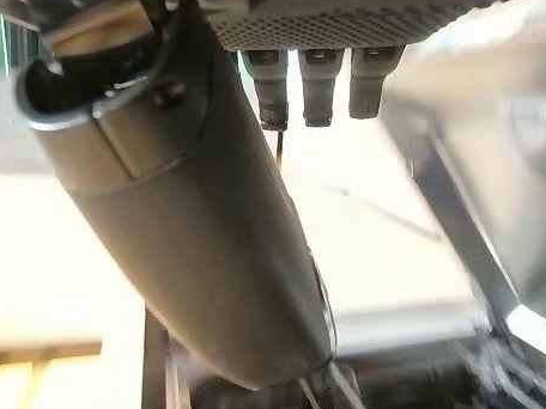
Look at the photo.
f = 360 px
1. Please tell me whether the point at [150, 213] or the point at [528, 104] is farther from the camera.
the point at [528, 104]
2. What distance separates the point at [157, 229] from the point at [528, 104]? Roughly is fine. Spell it out.
thirty-two centimetres
3. What's the distance from my viewpoint to the point at [316, 116]? Roughly is fine. Spell it out.
sixteen centimetres
4. Give me the range from the camera to the point at [218, 279]. Roughly is fine. Spell it out.
seven centimetres
5. Find the depth of the point at [95, 203]. Roughly is fine. Spell it out.
seven centimetres
6. How much is the distance from the point at [150, 213] to the point at [95, 203]? Roughly is fine. Spell it out.
one centimetre
7. What distance is the point at [157, 229] from the camera at? Roughly is fine. Spell it out.
seven centimetres
